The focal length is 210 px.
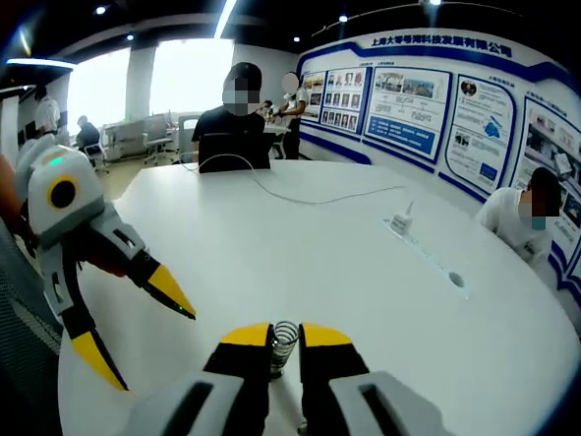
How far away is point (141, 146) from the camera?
3.181m

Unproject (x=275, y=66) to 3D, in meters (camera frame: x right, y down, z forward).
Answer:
(-0.318, -3.482, 3.818)

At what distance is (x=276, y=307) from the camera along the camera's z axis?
214 millimetres

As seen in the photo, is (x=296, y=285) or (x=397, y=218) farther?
(x=397, y=218)

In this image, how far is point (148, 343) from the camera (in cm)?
13.9

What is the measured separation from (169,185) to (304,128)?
13.945 ft

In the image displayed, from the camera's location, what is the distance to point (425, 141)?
5.949ft

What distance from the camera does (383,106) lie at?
7.301 ft

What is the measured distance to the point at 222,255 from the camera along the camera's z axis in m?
0.275

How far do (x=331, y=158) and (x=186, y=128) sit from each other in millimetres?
2756

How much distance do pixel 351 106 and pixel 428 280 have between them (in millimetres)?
3184

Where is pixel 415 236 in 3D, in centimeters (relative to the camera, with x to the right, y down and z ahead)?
(27.9, 3.9, 40.2)

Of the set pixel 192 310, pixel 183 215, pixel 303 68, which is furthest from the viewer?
pixel 303 68

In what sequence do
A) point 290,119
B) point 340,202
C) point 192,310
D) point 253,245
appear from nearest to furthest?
point 192,310, point 253,245, point 340,202, point 290,119

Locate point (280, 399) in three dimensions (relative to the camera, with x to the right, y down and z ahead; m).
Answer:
(-0.007, 0.151, 0.124)

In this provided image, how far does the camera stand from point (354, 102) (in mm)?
2708

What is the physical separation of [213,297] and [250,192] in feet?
1.005

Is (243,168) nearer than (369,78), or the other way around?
(243,168)

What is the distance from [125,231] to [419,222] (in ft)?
1.927

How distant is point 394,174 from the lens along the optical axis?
0.924 m

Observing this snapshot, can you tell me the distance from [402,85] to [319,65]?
6.909 feet

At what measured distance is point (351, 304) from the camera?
229 millimetres
